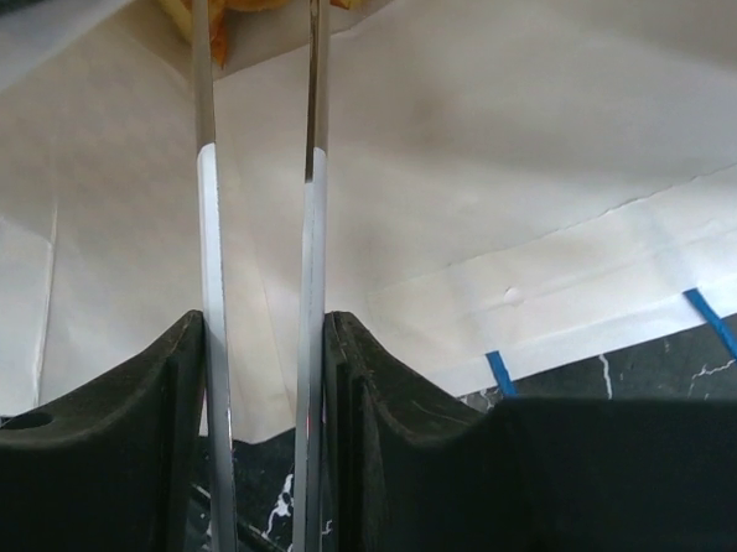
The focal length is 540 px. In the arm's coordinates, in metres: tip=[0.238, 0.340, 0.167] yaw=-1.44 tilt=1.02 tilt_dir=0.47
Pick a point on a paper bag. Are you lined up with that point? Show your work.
Paper bag: pixel (575, 107)
Where the gripper would land if lowered straight down: (403, 306)
Error right in the image ~ 0.081 m
Error up in the image ~ 0.093 m
Image right, in the arm's axes = (cos(yaw), sin(yaw)) = (cos(-1.44), sin(-1.44)) = (0.130, -0.991)
Image up, in the arm's axes = (-sin(yaw), cos(yaw)) = (0.991, 0.130)
Move = error right * image right + error up * image up = 0.081 * (0.130, -0.991) + 0.093 * (0.991, 0.130) = (0.103, -0.068) m
Goal = tip + move = (0.238, 0.340) + (0.103, -0.068) = (0.341, 0.272) m
Distance to move = sqrt(0.103**2 + (-0.068)**2) = 0.123 m
Lined up (within 0.02 m)? 0.123 >= 0.02, so no
